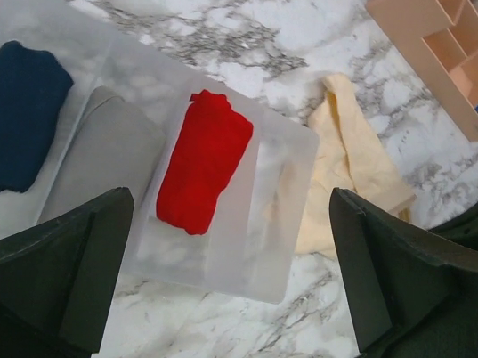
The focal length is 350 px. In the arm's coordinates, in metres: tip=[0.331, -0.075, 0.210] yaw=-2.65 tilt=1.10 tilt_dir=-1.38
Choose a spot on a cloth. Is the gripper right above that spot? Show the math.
Cloth: at (8, 115)
Spot straight below the gripper: (129, 201)
Gap right in the picture: about -0.095 m
Gap up in the picture: about 0.060 m
Picture right, in the arm's axes = (cos(yaw), sin(yaw)) = (cos(-2.65), sin(-2.65)) = (-0.882, -0.472)
Picture up, in the arm's axes = (-sin(yaw), cos(yaw)) = (0.472, -0.882)
Move = gap right * picture right + gap up * picture up = -0.095 * (-0.882, -0.472) + 0.060 * (0.472, -0.882) = (0.112, -0.008) m
Goal = tip + move = (0.331, -0.075) + (0.112, -0.008) = (0.443, -0.083) m
Length of the move = sqrt(0.112^2 + (-0.008)^2) = 0.112 m
Lined up (within 0.02 m)? 0.112 >= 0.02, so no
